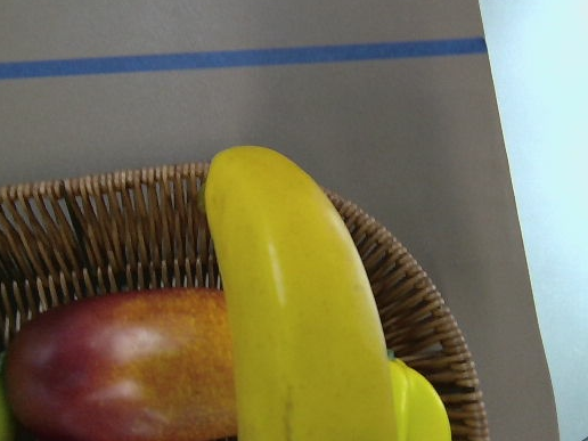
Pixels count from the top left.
Estimate depth: the surface at (530, 417).
[1] 17.0 centimetres
[2] 26.3 centimetres
2
Estimate depth: the surface at (360, 316).
[1] 6.2 centimetres
[2] 3.2 centimetres
[3] 23.3 centimetres
[4] 12.1 centimetres
4
Estimate depth: the surface at (111, 62).
[1] 74.9 centimetres
[2] 17.7 centimetres
[3] 28.6 centimetres
[4] 46.3 centimetres
3
Estimate depth: the surface at (472, 169).
[1] 28.7 centimetres
[2] 82.1 centimetres
[3] 48.5 centimetres
[4] 17.0 centimetres
1
Estimate depth: the surface at (27, 307).
[1] 10.7 centimetres
[2] 6.9 centimetres
[3] 25.2 centimetres
[4] 16.4 centimetres
3
Estimate depth: the surface at (39, 73).
[1] 28.1 centimetres
[2] 14.7 centimetres
1
Straight-line distance, the surface at (39, 73) to the surface at (111, 62)?
[1] 8.5 centimetres
[2] 4.0 centimetres
2
